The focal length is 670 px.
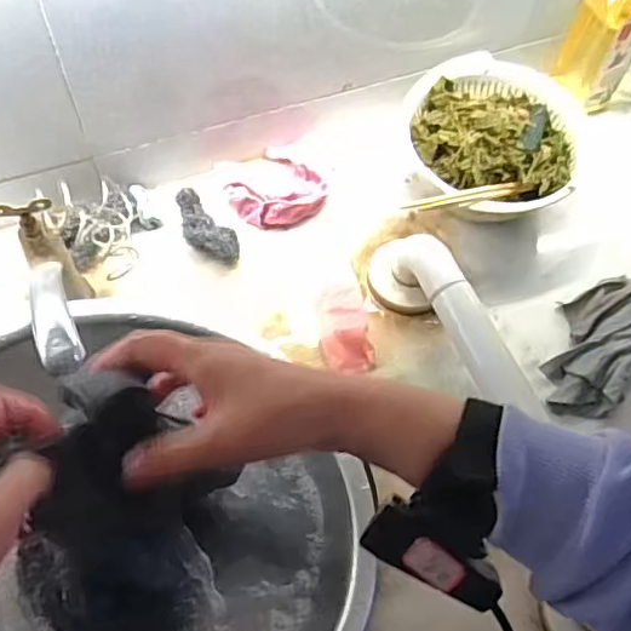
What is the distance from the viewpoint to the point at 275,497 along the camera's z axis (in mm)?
569

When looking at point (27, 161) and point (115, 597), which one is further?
point (27, 161)

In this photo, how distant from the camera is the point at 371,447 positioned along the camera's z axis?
1.026 ft

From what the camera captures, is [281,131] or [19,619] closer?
[19,619]

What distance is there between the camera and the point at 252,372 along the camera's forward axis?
32.3cm

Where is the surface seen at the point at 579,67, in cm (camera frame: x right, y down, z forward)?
(28.3, -26.5, 74.1)

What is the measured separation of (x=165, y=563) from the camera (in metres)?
0.517

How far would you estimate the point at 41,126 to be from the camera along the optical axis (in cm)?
57.0

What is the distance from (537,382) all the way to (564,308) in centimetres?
8.4

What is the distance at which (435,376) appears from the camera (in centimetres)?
58.8

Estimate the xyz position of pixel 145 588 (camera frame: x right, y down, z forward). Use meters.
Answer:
(-0.132, 0.212, 0.511)

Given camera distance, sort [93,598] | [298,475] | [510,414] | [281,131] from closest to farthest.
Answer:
1. [510,414]
2. [93,598]
3. [298,475]
4. [281,131]

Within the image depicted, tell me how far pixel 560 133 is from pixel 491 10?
0.166 m

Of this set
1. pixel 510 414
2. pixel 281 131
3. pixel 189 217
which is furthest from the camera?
pixel 281 131

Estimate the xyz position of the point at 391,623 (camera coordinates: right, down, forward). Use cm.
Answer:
(5.7, 22.9, 48.8)

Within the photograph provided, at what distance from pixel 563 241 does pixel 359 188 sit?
0.216m

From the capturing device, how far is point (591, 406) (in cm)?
58.1

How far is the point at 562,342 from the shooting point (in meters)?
0.614

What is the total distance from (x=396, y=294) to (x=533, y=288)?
14.3 cm

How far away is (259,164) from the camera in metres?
0.683

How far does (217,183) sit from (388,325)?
21.9 centimetres

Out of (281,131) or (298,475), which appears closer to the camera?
(298,475)

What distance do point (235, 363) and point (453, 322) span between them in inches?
10.71
